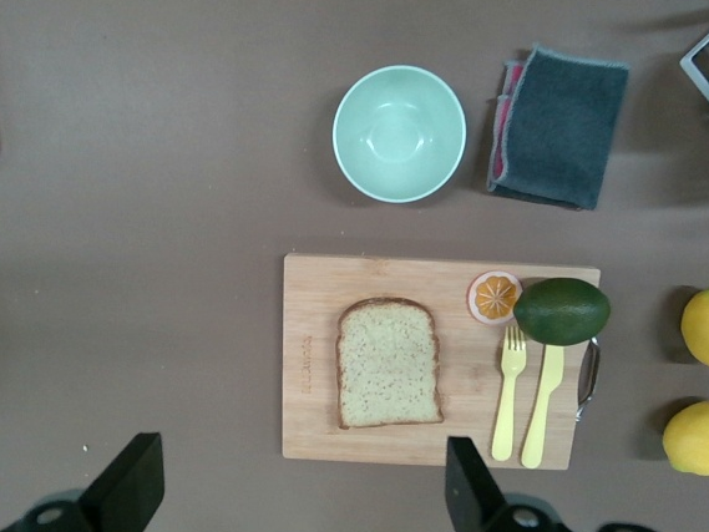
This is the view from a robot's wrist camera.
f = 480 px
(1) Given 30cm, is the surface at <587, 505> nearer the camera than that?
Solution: no
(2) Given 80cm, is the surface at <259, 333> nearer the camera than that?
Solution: yes
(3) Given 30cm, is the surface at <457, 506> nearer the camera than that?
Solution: yes
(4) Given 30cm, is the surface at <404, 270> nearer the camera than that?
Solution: no
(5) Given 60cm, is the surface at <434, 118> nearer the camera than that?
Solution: yes
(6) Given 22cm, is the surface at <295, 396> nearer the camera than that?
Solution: no
